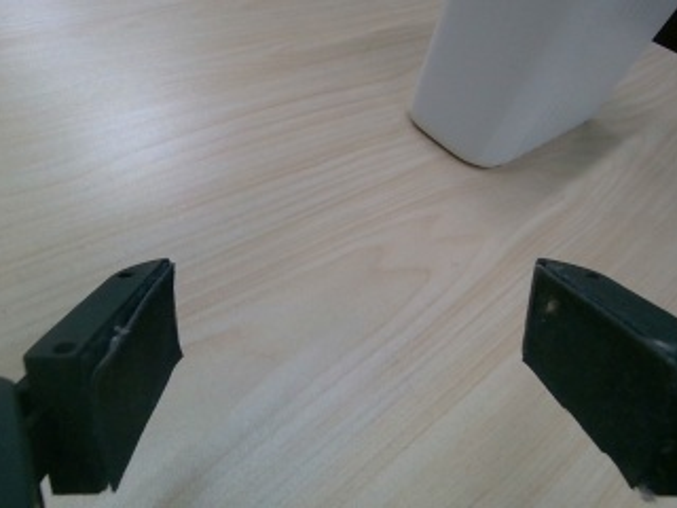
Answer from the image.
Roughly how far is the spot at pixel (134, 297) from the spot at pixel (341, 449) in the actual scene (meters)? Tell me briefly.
Around 0.099 m.
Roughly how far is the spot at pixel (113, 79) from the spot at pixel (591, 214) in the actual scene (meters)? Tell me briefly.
Around 0.279 m.
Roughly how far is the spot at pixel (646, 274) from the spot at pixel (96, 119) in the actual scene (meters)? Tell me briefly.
Around 0.290 m.
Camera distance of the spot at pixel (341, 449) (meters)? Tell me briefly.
About 0.150 m.
